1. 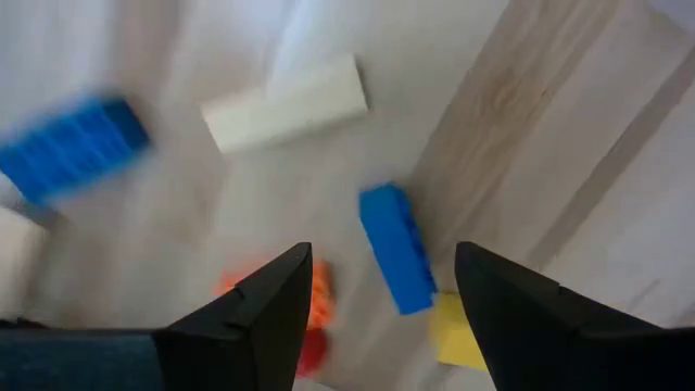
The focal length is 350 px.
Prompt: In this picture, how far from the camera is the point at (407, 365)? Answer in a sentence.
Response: It's roughly 250 mm from the lens.

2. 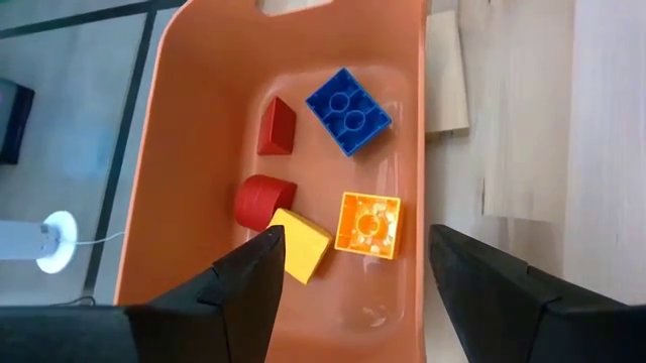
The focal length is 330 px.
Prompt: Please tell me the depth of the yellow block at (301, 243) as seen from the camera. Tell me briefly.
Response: Around 186 mm.

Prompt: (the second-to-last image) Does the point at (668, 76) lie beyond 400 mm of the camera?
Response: No

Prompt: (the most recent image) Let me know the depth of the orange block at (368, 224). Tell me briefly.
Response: Maybe 176 mm.

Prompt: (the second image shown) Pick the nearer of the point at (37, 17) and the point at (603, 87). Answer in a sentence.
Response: The closer one is the point at (603, 87).

